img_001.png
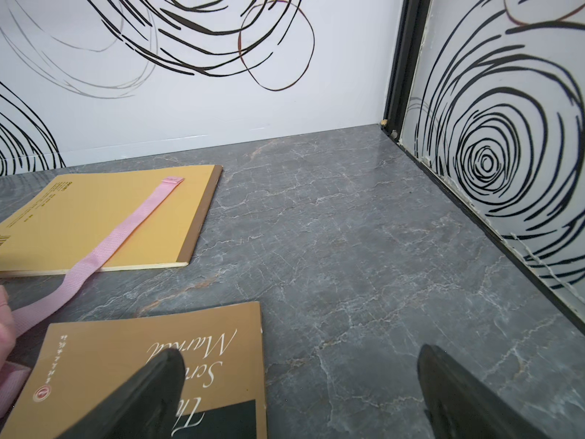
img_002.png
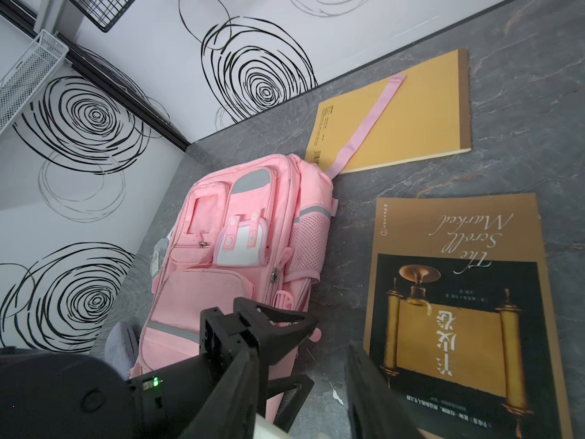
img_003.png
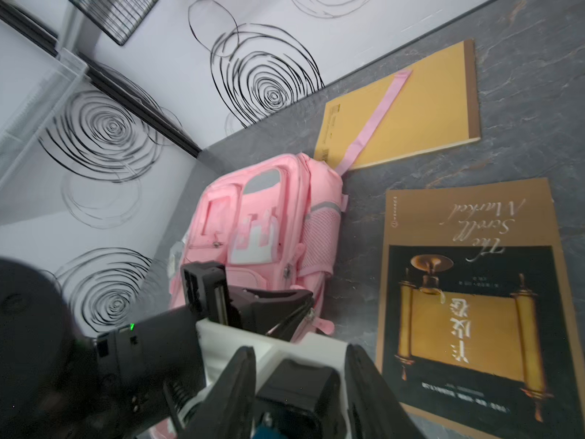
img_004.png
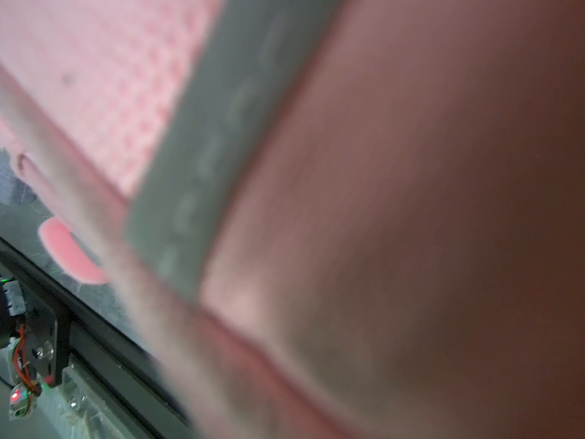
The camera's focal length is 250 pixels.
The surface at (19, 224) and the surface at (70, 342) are 6.3 inches apart.
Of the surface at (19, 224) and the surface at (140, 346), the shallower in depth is the surface at (140, 346).
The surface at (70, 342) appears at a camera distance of 9.0 inches.
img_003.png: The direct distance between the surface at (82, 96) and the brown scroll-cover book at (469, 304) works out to 39.6 inches.
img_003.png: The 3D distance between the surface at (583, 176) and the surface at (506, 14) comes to 10.3 inches.
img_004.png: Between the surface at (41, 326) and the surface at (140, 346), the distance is 5.2 inches.
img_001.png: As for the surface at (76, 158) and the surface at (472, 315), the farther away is the surface at (76, 158).
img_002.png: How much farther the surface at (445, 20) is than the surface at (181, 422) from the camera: 10.3 inches.
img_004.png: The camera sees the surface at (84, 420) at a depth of 8.4 inches.
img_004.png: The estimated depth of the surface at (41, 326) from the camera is 9.1 inches.
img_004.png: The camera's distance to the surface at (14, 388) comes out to 10.0 inches.
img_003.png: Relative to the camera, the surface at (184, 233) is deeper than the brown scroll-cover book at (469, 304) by 18.9 inches.
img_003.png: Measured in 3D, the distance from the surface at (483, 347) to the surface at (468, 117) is 9.9 inches.
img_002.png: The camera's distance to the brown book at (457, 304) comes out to 8.7 inches.
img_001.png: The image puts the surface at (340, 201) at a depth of 11.9 inches.
